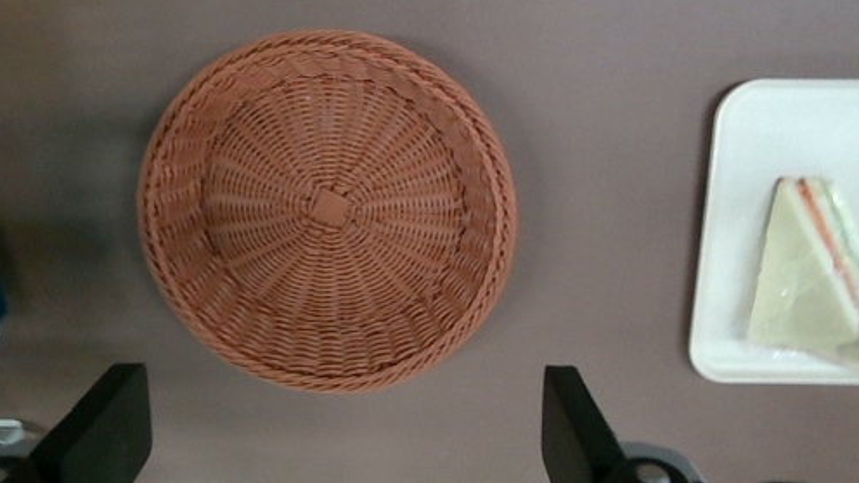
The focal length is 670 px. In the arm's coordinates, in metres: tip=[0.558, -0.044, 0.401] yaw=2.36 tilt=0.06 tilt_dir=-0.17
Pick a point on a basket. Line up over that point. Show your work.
Basket: at (329, 194)
Where the gripper would land: (407, 129)
Offset right in the picture ≈ -0.064 m
Offset up in the picture ≈ -0.055 m
Picture right, in the arm's axes = (cos(yaw), sin(yaw)) = (cos(2.36), sin(2.36)) = (-0.710, 0.704)
Picture up, in the arm's axes = (-sin(yaw), cos(yaw)) = (-0.704, -0.710)
Move = offset right × picture right + offset up × picture up = -0.064 × (-0.710, 0.704) + (-0.055) × (-0.704, -0.710) = (0.084, -0.006) m
Goal = tip + move = (0.558, -0.044) + (0.084, -0.006) = (0.642, -0.050) m
Distance to move = √(0.084² + (-0.006)²) = 0.084 m
Lined up already (within 0.02 m)? 0.084 ≥ 0.02, so no
